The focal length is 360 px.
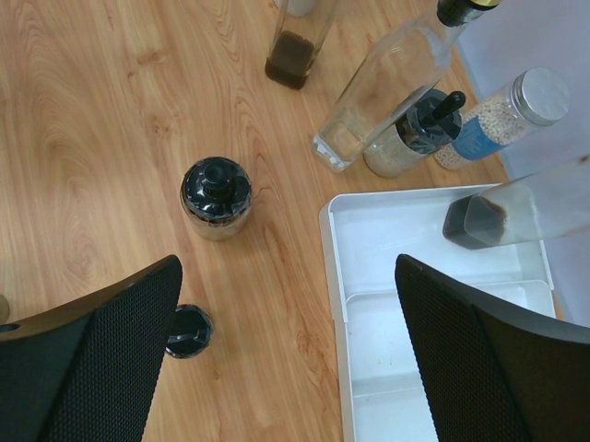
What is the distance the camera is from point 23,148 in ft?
1.22

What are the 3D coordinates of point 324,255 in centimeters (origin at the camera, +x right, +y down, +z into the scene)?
(3.8, 4.2, 41.2)

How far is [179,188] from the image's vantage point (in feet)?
1.31

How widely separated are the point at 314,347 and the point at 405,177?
0.24m

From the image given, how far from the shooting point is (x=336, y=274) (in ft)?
1.24

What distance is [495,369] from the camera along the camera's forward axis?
79mm

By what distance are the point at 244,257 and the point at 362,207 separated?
6.02 inches

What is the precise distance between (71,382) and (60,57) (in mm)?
442

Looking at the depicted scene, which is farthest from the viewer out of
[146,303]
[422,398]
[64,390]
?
[422,398]

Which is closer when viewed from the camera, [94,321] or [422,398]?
[94,321]

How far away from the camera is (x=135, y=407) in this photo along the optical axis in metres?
0.11

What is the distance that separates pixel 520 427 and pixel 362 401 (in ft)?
1.17

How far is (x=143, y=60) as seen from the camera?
417 millimetres

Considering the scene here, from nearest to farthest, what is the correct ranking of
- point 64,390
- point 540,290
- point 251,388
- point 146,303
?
point 64,390
point 146,303
point 251,388
point 540,290

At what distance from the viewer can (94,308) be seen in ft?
0.29

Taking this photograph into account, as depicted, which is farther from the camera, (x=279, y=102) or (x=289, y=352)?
(x=279, y=102)

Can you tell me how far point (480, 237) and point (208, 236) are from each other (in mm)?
304

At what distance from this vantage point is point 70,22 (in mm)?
408

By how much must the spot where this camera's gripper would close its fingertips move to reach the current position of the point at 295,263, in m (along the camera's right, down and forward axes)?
(0.006, 0.030, 0.260)

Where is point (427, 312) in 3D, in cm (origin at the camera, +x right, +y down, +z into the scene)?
(4.5, 3.1, 11.8)

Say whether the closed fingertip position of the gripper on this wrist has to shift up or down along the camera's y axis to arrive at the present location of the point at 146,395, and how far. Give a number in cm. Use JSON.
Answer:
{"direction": "down", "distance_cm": 3.7}

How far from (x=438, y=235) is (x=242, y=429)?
318 mm

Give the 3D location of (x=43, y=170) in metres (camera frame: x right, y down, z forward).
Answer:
(-0.261, -0.051, 0.372)

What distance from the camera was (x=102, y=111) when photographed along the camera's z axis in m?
0.40

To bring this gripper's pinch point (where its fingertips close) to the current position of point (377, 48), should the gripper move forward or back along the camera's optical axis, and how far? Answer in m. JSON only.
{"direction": "forward", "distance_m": 0.114}

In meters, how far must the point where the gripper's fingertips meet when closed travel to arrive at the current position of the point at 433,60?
0.19
